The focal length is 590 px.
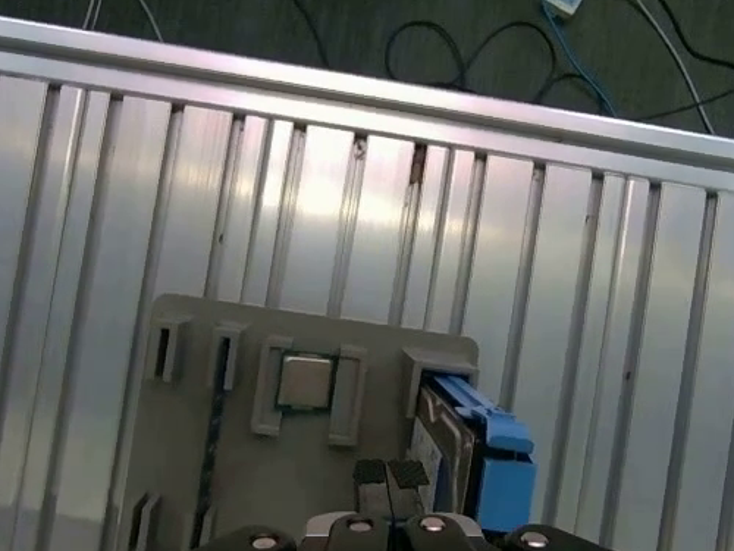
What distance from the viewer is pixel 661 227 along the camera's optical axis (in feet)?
1.29

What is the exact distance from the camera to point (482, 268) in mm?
384

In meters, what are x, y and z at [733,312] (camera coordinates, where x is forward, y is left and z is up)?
(0.396, -0.246, -0.025)

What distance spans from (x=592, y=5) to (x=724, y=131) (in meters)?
0.40

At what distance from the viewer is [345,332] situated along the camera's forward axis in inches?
14.50

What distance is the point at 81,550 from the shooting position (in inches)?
14.33

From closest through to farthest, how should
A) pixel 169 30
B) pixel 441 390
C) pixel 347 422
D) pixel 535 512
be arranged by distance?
pixel 441 390
pixel 347 422
pixel 535 512
pixel 169 30

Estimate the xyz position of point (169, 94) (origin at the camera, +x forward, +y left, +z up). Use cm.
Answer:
(36.9, 12.8, 11.7)

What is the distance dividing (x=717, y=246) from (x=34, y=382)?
457 mm

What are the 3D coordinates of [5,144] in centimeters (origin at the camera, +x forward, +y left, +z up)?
(36.1, 23.2, 8.4)

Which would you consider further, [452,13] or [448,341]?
[452,13]

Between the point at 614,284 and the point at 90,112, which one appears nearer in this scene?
the point at 90,112

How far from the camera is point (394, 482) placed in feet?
0.48

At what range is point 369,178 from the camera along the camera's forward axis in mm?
378

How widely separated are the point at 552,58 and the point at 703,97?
0.35 meters

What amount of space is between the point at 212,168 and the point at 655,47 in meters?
1.23

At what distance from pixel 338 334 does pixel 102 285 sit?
0.15 meters

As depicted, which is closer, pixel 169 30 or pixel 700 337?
pixel 700 337

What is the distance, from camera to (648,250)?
39.5 centimetres

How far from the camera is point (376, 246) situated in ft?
1.24

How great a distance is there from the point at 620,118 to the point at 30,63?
1194 millimetres

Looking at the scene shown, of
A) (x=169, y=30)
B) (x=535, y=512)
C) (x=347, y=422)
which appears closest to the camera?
(x=347, y=422)

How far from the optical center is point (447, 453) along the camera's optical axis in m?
0.26
